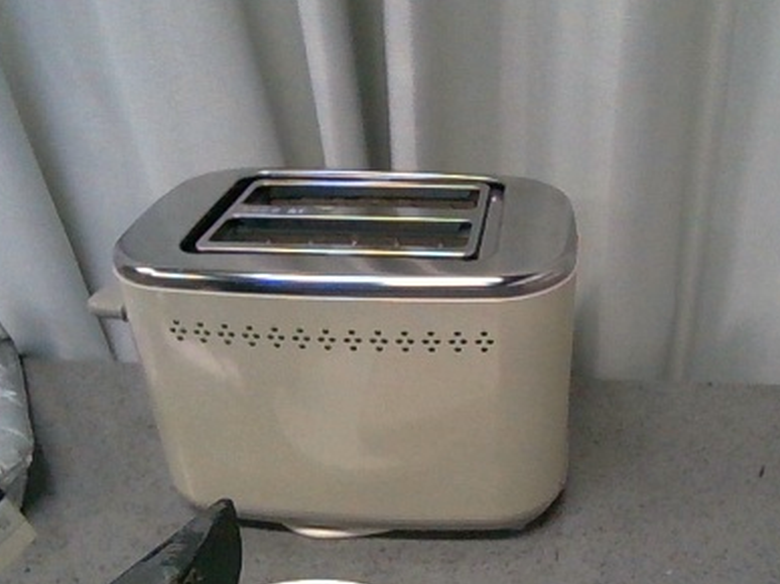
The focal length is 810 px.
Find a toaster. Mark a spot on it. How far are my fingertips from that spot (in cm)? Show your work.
Where the fingertips would meet: at (549, 522), depth ≈ 10.0 cm
Toaster: at (353, 333), depth ≈ 41.1 cm
Forward = object depth - fingertip depth = 41.1 - 10.0 = 31.1 cm
Right of the fingertips ≈ -7.6 cm
Down from the fingertips ≈ -2.7 cm
Distance = sqrt(forward^2 + right^2 + down^2) = sqrt(31.1^2 + (-7.6)^2 + (-2.7)^2) = 32.1 cm
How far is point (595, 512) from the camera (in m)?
0.51
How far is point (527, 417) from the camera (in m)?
0.44
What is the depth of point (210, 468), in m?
0.47
